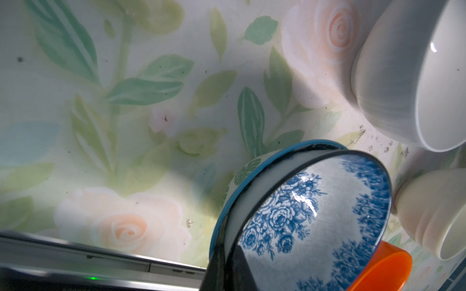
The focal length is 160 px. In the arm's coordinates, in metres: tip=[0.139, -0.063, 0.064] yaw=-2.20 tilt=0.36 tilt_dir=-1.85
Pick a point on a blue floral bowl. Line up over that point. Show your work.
Blue floral bowl: at (306, 208)
Going straight down, the gripper lands at: (207, 195)
Error right in the picture ≈ 0.076 m
Error up in the picture ≈ -0.007 m
Picture right, in the arm's axes = (cos(yaw), sin(yaw)) = (cos(-2.20), sin(-2.20)) = (-0.589, -0.808)
Picture up, in the arm's axes = (-sin(yaw), cos(yaw)) = (0.808, -0.589)
Move = error right × picture right + error up × picture up = 0.076 × (-0.589, -0.808) + (-0.007) × (0.808, -0.589) = (-0.050, -0.057) m
New position = tip + move = (0.139, -0.063) + (-0.050, -0.057) = (0.089, -0.120) m
Distance to move = √((-0.050)² + (-0.057)²) = 0.076 m
Lined up before the move (within 0.02 m)? 0.076 ≥ 0.02, so no
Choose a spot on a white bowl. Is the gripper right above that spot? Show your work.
White bowl: at (408, 74)
Going straight down, the gripper lands at: (207, 195)
Error right in the picture ≈ 0.110 m
Error up in the picture ≈ 0.089 m
Picture right, in the arm's axes = (cos(yaw), sin(yaw)) = (cos(-2.20), sin(-2.20)) = (-0.589, -0.808)
Picture up, in the arm's axes = (-sin(yaw), cos(yaw)) = (0.808, -0.589)
Move = error right × picture right + error up × picture up = 0.110 × (-0.589, -0.808) + 0.089 × (0.808, -0.589) = (0.007, -0.141) m
New position = tip + move = (0.139, -0.063) + (0.007, -0.141) = (0.146, -0.204) m
Distance to move = √(0.007² + (-0.141)²) = 0.141 m
Lined up (within 0.02 m)? 0.141 ≥ 0.02, so no
